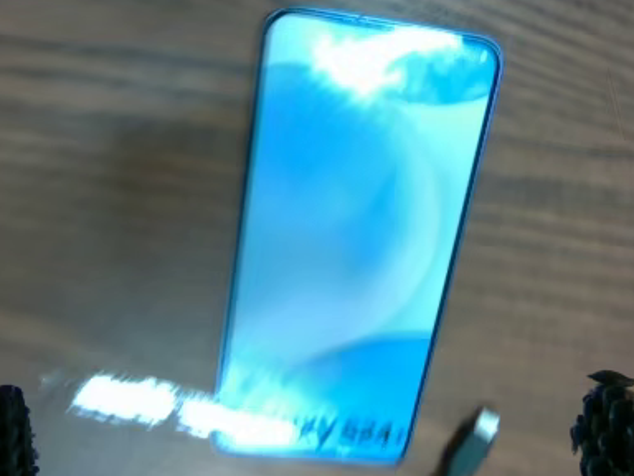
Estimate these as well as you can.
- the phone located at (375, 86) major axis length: 15.8 cm.
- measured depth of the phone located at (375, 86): 16.7 cm.
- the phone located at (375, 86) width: 7.4 cm.
